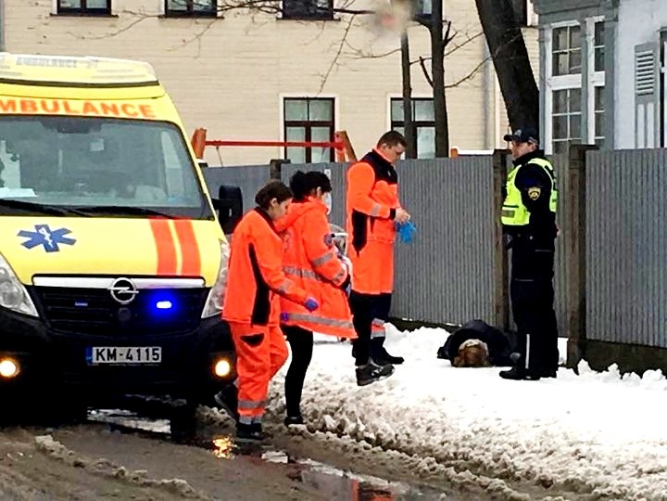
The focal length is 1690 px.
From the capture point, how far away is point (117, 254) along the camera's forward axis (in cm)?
1161

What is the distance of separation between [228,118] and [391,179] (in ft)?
73.0

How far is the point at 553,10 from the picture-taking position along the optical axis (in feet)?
73.0

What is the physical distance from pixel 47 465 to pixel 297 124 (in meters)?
26.2

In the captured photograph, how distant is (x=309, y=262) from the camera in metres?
11.8

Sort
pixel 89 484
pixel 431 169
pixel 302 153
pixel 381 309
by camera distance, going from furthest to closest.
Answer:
pixel 302 153, pixel 431 169, pixel 381 309, pixel 89 484

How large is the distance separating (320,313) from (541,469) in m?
2.61

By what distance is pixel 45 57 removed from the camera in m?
13.1

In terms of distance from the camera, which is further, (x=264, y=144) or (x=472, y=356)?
(x=264, y=144)

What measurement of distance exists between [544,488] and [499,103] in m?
28.0

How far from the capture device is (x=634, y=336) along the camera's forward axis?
13211mm

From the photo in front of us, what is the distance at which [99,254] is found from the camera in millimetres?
11570

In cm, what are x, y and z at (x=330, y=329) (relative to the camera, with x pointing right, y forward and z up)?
(-2, 1184, -55)

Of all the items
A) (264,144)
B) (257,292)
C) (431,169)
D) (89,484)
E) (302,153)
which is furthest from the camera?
(302,153)

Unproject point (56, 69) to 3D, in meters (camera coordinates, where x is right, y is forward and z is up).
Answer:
(-2.14, 13.05, 1.40)

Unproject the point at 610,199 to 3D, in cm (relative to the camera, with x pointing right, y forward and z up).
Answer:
(221, 1348, 40)

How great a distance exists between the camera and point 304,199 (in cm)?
1200

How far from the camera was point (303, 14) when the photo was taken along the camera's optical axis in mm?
35656

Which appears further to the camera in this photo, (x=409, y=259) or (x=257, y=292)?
(x=409, y=259)

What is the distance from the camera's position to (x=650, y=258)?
13.1 m

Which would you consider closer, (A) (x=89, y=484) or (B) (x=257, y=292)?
(A) (x=89, y=484)

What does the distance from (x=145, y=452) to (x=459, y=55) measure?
26938mm

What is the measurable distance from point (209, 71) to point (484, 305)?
2027 centimetres
